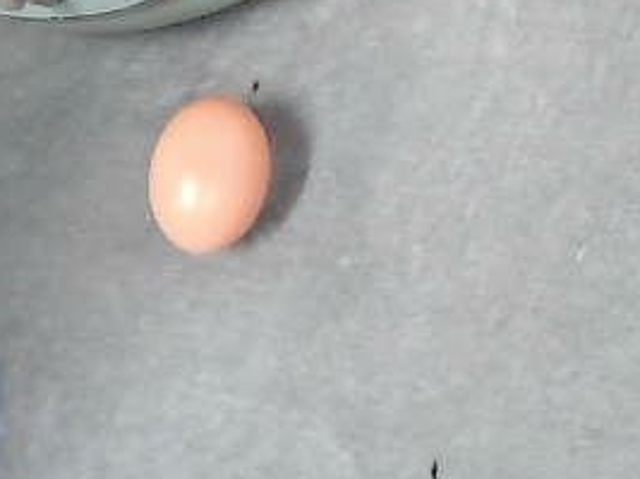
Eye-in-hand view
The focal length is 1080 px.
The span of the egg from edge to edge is 0.044 m.
